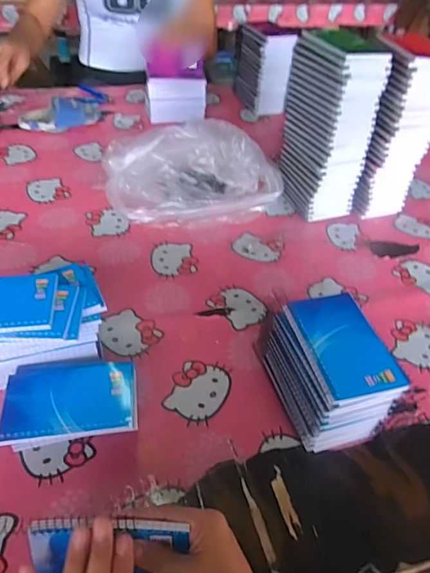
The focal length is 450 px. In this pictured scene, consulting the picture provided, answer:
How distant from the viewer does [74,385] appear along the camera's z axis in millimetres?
491

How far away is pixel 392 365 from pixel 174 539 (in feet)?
0.87

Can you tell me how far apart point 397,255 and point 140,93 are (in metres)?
0.82

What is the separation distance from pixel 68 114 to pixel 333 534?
3.228 ft

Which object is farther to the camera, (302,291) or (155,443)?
(302,291)

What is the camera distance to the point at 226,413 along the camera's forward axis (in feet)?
1.76

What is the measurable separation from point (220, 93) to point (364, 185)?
651 mm

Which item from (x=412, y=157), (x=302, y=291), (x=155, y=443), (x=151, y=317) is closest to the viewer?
(x=155, y=443)

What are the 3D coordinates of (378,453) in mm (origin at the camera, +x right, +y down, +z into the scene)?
(187, 190, 510)

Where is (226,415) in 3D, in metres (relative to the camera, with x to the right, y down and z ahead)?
(0.014, 0.154, 0.534)

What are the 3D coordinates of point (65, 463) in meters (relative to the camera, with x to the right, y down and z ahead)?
(-0.160, 0.189, 0.478)

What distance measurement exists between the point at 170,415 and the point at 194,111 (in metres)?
0.81

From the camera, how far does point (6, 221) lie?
0.77 meters

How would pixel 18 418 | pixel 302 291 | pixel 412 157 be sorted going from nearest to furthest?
1. pixel 18 418
2. pixel 302 291
3. pixel 412 157

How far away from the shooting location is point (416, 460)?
19.96 inches

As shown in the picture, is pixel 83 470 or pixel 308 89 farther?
pixel 308 89

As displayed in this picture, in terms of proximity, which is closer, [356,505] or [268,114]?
[356,505]

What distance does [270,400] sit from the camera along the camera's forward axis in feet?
1.81

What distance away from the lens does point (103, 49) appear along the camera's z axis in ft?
4.01

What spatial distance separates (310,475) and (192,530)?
170mm

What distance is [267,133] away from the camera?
117.1 cm

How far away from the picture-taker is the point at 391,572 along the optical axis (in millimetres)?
427

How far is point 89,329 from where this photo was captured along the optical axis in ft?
1.70
